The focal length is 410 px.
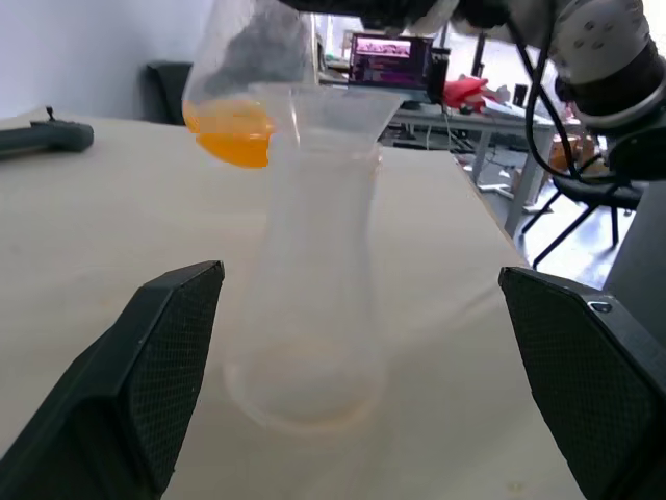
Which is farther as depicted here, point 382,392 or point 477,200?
point 477,200

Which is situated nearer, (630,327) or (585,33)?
(630,327)

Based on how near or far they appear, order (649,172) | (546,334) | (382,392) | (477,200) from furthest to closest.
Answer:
(477,200) > (649,172) > (382,392) > (546,334)

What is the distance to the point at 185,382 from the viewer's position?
0.08m

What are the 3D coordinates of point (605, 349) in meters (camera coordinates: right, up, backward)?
(0.044, -0.016, -0.065)

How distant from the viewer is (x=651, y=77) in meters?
0.28

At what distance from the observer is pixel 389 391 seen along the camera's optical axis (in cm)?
21.4

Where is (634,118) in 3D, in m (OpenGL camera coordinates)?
(0.220, 0.096, -0.292)

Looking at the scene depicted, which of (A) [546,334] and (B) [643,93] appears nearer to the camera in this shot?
(A) [546,334]

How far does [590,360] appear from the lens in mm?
68

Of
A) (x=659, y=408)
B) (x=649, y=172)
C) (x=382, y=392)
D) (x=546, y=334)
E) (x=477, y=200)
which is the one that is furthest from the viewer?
(x=477, y=200)

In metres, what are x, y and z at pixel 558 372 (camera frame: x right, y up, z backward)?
(0.043, -0.023, -0.077)

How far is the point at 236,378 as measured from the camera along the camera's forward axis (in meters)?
0.21

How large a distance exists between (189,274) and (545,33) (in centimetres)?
29.6

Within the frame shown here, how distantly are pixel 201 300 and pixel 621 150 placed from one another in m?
0.35

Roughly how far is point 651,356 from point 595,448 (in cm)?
1.8

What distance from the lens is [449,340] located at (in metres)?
0.26

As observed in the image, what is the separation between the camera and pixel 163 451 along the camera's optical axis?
2.64 inches

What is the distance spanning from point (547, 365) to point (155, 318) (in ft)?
0.24

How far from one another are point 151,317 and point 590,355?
0.07 metres

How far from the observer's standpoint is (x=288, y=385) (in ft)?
0.69

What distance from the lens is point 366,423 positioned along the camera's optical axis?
19.3cm
